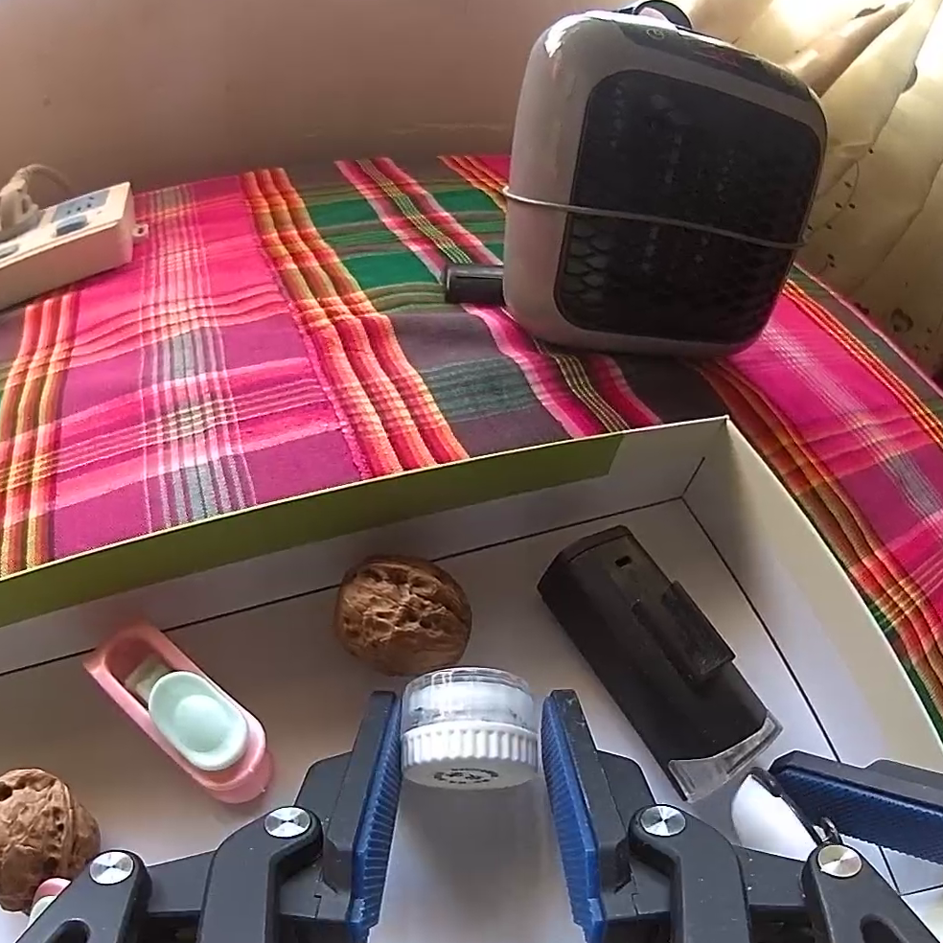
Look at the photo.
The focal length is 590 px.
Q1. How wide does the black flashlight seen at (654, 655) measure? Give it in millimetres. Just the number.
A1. 28

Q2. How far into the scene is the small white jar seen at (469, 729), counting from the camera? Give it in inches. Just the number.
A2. 4.1

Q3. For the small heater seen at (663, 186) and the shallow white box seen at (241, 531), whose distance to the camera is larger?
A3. small heater

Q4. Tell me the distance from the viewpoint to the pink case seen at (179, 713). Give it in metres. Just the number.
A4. 0.100

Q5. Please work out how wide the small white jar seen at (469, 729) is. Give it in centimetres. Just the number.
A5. 2.6

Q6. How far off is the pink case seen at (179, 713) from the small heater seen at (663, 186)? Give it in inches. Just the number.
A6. 7.9

